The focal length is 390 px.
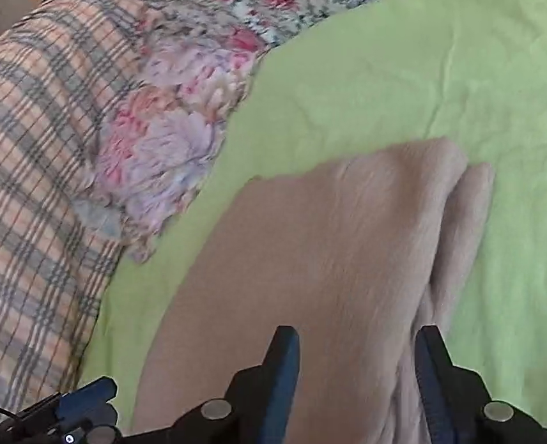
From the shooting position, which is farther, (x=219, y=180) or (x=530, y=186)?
(x=219, y=180)

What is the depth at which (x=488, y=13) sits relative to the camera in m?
0.305

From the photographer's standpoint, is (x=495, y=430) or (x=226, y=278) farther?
(x=226, y=278)

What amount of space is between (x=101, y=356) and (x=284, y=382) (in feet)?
1.760

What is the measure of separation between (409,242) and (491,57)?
220 millimetres

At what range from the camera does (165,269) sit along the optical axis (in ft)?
1.802

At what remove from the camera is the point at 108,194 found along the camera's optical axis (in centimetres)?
68.7

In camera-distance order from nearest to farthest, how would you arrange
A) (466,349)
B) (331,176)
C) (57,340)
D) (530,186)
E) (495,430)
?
(495,430)
(466,349)
(530,186)
(331,176)
(57,340)

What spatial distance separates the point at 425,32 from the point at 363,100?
10.3cm

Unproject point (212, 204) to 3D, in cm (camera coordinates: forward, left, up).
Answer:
(55.4, 8.7, 2.5)

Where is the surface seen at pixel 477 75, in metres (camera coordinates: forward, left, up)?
(0.295, -0.172, 0.132)

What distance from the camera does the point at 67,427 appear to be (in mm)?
221

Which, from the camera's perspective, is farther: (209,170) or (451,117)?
(209,170)

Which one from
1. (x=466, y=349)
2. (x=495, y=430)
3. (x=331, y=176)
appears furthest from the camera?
(x=331, y=176)

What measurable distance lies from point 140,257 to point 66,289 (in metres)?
0.149

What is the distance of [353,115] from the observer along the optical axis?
40.5 centimetres

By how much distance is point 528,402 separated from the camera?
14.5cm

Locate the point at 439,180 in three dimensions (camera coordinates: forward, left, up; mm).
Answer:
(213, -95, 25)

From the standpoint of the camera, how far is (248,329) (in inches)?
9.47

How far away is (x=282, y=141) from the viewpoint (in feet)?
1.625

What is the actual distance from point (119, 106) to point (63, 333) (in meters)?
0.432

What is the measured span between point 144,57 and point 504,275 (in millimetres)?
753

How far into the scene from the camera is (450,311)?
19.3 cm
